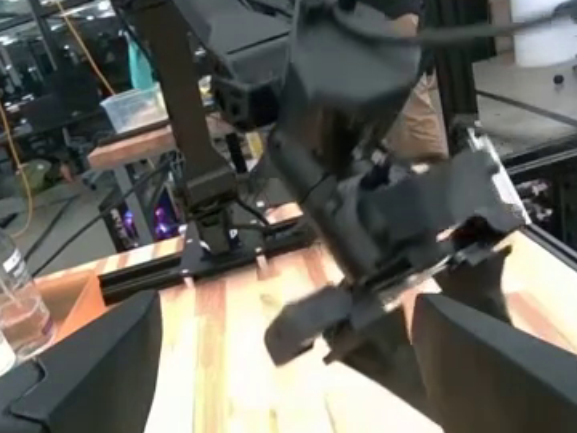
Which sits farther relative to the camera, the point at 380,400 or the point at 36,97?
the point at 36,97

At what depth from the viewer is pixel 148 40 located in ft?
1.77

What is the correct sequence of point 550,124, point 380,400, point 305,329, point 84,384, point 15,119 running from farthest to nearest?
point 15,119 > point 550,124 > point 380,400 > point 305,329 > point 84,384

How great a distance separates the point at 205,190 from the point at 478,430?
610mm

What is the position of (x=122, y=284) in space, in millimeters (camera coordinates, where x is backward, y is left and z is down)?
(-754, 247, 101)

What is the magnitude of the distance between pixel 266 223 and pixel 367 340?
51.5 cm

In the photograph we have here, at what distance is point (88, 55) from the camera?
4.52 metres

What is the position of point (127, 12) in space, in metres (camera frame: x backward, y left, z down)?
(-0.514, 0.163, -0.206)

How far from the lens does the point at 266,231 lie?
30.64 inches

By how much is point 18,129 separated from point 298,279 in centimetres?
452.3

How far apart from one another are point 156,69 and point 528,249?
459 mm

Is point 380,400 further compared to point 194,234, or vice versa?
point 194,234

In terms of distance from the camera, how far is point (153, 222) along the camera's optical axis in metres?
2.29

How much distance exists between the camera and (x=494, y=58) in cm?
517.8

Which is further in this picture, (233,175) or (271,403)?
(233,175)

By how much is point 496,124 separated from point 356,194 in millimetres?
3542

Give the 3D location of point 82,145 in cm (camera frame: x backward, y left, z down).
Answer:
(-446.5, 182.0, -63.0)

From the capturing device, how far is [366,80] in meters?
0.27

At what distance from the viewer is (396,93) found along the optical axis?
27.1 centimetres

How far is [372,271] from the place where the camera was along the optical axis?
0.29 m

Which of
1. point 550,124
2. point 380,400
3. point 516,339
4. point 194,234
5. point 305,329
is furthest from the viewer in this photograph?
point 550,124

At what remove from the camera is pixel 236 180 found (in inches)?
27.31

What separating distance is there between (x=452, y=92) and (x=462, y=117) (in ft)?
0.12
